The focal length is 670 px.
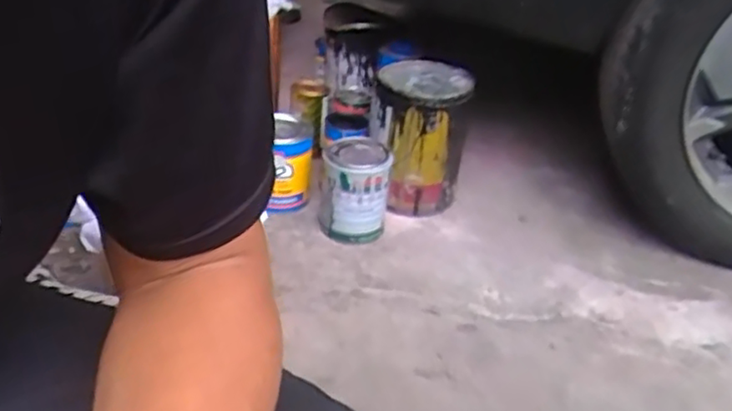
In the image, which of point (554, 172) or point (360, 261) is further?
point (554, 172)

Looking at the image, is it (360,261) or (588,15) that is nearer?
(588,15)

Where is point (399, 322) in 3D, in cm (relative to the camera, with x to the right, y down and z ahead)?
(4.5, 15.7, 89.7)

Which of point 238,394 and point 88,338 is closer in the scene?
point 238,394

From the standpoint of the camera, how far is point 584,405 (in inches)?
31.66

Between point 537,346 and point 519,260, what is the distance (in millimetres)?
161

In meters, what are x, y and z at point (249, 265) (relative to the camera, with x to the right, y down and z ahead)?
(-0.062, 0.032, 0.356)

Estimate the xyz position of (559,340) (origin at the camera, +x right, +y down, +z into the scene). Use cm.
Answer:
(26.1, 18.1, 89.9)

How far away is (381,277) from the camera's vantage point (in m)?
0.967

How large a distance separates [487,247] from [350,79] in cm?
43.0

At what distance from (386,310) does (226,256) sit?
58.8cm

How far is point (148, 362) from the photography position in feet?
0.997

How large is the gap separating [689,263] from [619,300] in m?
0.169

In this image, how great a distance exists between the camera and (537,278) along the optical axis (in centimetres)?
98.8

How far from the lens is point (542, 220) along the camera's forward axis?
3.798ft

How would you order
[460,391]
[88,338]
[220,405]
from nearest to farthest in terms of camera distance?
[220,405], [88,338], [460,391]

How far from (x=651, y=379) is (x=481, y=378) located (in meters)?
0.211

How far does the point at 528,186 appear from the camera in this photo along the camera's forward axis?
1.203 metres

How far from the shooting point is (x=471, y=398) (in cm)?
80.7

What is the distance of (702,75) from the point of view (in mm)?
993

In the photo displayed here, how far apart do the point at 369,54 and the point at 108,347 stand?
976 millimetres

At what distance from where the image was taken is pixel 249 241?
1.172 ft

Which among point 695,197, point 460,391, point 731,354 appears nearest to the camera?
point 460,391
